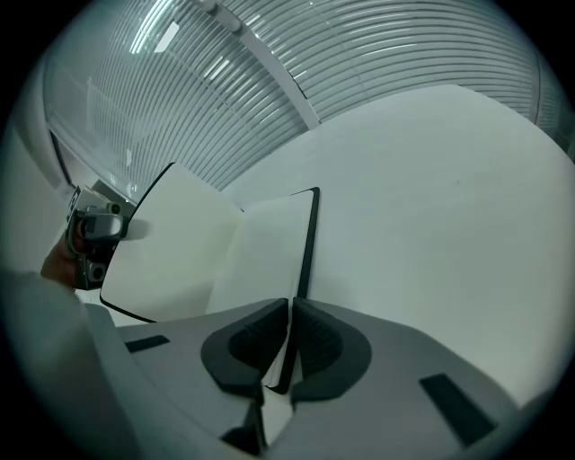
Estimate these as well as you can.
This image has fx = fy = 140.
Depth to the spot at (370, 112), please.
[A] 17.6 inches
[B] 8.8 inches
[B]
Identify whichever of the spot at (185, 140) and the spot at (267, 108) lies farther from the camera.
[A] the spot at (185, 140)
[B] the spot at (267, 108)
[A]
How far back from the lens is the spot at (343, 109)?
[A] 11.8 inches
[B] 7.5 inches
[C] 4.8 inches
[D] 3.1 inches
[A]
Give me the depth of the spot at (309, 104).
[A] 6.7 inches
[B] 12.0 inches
[B]
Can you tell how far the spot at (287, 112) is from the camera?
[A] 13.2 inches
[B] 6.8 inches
[A]
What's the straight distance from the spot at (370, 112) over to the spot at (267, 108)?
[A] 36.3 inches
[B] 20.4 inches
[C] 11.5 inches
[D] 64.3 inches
[C]
